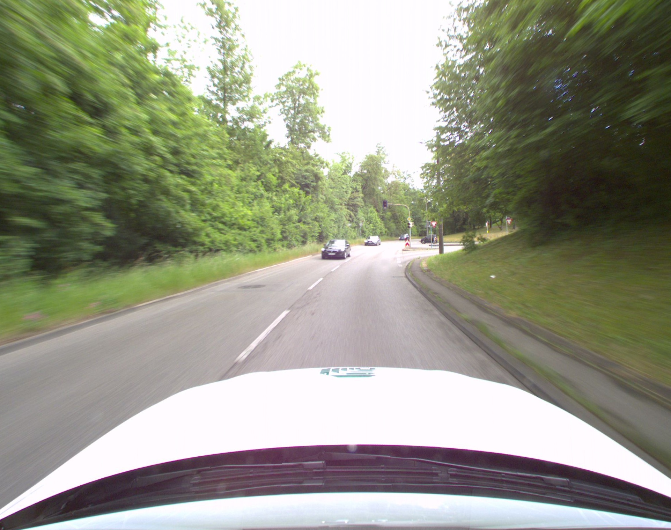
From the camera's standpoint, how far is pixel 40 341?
17.4 feet

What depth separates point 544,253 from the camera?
30.5 ft

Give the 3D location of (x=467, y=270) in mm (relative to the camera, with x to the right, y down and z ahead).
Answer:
(4495, 176, 11471)

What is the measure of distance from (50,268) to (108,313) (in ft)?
10.8

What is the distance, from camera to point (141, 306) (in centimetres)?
776

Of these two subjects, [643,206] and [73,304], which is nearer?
[73,304]

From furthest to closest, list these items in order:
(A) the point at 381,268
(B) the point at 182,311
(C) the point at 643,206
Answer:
(A) the point at 381,268
(C) the point at 643,206
(B) the point at 182,311

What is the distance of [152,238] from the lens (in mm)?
13460

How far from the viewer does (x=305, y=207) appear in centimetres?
2990

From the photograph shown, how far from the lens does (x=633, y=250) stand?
6519 millimetres

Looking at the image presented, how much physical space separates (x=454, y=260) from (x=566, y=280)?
7.88 metres

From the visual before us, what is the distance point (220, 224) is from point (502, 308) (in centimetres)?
1422

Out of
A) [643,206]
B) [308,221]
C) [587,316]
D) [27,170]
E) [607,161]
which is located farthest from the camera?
[308,221]

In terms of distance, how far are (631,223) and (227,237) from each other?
15154 mm

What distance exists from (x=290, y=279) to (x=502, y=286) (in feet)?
25.4

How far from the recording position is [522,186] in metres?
10.6

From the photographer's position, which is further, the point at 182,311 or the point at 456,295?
the point at 456,295

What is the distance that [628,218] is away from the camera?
819 centimetres

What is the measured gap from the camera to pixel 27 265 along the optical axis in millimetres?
6961

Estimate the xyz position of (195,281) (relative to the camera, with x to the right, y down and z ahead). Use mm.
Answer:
(-4339, 493, 10675)

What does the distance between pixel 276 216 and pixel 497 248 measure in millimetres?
14773

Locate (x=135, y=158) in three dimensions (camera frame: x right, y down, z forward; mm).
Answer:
(-5144, -2727, 8653)

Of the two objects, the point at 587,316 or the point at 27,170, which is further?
the point at 27,170
